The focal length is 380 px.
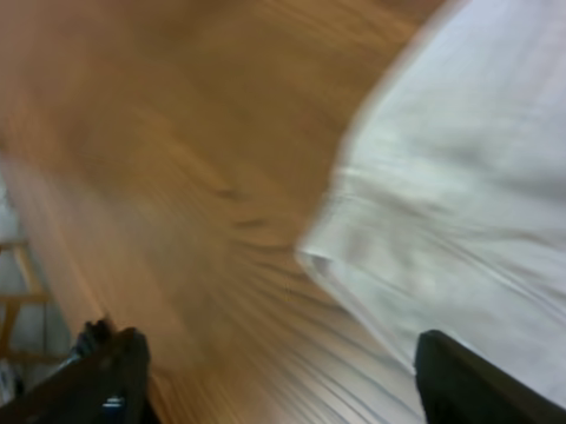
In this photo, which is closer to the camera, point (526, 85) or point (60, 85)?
point (526, 85)

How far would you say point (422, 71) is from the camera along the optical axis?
22.3 centimetres

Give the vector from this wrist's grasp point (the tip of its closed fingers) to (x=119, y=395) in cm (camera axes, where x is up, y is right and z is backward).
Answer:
(-0.4, -3.4, 1.5)

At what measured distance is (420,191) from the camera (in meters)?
0.219

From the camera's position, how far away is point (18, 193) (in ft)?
1.728

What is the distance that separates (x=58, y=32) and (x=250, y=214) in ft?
1.367

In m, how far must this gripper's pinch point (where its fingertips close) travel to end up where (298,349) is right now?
0.173

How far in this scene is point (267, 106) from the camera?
287 mm

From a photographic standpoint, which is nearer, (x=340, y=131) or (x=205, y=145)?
(x=340, y=131)

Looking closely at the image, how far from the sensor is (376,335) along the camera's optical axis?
0.740 feet

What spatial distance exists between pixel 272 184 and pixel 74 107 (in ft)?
1.038

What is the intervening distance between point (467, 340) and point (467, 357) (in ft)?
0.459

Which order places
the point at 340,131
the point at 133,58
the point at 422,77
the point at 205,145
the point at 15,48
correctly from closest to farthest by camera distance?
1. the point at 422,77
2. the point at 340,131
3. the point at 205,145
4. the point at 133,58
5. the point at 15,48

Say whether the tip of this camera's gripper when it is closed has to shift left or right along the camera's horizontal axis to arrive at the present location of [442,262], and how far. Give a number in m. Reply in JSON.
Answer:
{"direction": "right", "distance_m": 0.088}

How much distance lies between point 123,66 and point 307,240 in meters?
0.291

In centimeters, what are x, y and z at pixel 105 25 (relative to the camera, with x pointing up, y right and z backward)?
(21.2, -20.2, -42.9)

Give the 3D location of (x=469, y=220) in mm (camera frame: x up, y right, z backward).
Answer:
(-5, 99, -203)

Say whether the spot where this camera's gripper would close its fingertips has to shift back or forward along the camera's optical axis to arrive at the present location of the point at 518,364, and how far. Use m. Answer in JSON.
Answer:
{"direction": "forward", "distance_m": 0.089}

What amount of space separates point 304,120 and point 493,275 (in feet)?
0.497

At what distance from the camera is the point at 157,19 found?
0.373 m

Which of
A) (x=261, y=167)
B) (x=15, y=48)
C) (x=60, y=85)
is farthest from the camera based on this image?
(x=15, y=48)

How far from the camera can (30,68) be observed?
1.757ft

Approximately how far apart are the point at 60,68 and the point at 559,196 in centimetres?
54.4

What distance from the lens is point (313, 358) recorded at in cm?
25.1

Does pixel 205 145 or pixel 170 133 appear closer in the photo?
pixel 205 145

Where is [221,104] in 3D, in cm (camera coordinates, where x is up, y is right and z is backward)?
(8.9, -5.1, -31.5)

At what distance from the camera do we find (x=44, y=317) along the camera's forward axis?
1539 millimetres
